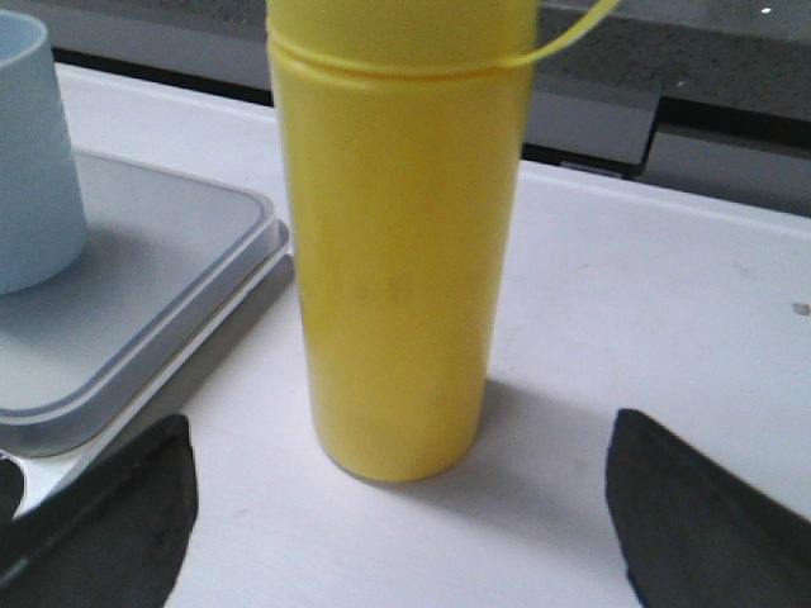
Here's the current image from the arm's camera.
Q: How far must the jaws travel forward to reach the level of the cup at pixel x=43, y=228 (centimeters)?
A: 11.6cm ahead.
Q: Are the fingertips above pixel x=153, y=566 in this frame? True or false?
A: True.
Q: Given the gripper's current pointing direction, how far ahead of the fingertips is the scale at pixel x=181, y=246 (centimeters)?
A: The scale at pixel x=181, y=246 is 14.9cm ahead.
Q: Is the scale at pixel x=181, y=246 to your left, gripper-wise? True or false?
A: true
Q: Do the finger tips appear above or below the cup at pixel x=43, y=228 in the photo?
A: In the photo, the finger tips are below the cup at pixel x=43, y=228.
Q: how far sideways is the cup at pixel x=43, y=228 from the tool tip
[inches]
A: For the cup at pixel x=43, y=228: 5.1in left.
